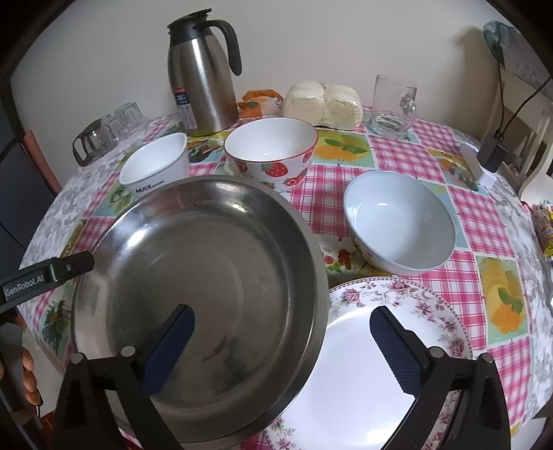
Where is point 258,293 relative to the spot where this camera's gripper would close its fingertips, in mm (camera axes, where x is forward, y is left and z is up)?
(29, 18, -1)

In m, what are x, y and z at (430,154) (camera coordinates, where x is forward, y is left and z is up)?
(0.299, -0.280, 0.167)

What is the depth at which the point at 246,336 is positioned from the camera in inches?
5.57

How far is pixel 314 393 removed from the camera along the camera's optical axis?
0.437 ft

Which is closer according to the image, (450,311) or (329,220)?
(450,311)

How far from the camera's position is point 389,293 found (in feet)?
0.521

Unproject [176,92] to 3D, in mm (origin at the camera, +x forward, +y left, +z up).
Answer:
(296, 199, 291)

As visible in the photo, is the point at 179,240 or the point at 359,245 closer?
the point at 359,245

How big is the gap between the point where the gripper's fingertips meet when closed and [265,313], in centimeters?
2.6

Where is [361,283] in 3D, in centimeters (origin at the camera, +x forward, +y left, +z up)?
(15.7, -6.4, -3.1)

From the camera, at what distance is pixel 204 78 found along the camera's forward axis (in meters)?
0.284

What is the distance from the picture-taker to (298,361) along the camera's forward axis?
103 mm

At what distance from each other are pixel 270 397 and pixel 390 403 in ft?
0.358

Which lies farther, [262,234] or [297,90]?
[297,90]

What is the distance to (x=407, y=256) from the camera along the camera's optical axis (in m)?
0.183

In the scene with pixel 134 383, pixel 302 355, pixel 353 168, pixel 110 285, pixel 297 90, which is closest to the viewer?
pixel 134 383

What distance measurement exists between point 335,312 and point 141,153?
1.143ft

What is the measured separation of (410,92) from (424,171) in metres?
0.146

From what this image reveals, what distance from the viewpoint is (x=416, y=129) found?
35.7 centimetres

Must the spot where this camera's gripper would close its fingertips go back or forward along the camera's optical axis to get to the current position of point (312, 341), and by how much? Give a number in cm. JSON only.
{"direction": "back", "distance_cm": 2.2}

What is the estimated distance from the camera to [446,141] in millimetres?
335

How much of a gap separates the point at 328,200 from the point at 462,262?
0.188 meters

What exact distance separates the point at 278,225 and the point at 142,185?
0.191 meters

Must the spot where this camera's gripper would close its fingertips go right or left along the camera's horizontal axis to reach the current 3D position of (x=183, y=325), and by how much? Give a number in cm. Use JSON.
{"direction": "left", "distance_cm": 4.7}

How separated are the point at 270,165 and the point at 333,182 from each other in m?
0.101

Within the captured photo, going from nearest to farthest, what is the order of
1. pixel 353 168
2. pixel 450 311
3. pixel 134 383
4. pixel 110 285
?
pixel 134 383, pixel 450 311, pixel 110 285, pixel 353 168

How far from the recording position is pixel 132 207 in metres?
0.184
